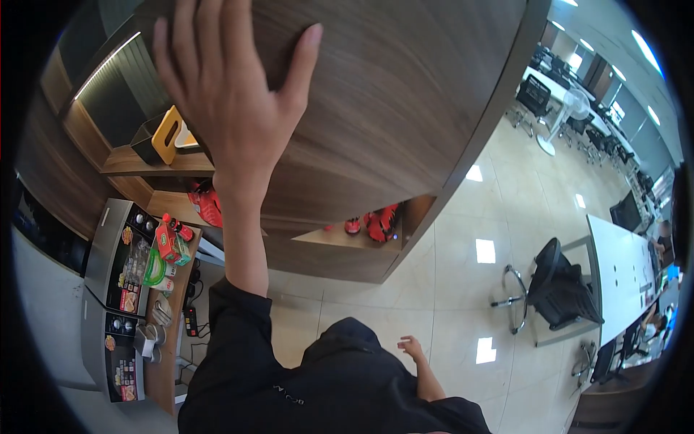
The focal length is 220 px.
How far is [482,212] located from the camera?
181.0 cm

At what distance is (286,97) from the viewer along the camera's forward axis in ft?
0.421

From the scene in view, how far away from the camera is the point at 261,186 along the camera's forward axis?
0.168 meters

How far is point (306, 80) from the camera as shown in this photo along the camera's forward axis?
129mm

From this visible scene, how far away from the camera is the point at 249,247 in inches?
8.63

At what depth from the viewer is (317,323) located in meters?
1.415

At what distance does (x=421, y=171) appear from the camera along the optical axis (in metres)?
0.354

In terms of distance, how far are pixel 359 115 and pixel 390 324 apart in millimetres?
1518

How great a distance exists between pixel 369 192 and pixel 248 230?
202 millimetres

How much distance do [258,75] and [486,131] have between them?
1.108ft

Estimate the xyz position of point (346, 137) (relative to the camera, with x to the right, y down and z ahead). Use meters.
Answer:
(-0.005, -0.084, 0.230)

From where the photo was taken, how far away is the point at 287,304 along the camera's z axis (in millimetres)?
1493

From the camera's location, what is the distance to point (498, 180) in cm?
203.3

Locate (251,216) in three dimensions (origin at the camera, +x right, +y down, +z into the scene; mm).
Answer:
(-91, 1, 188)

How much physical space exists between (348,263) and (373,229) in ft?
1.129

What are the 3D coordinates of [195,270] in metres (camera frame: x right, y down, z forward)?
(-1.256, 0.441, 1.421)
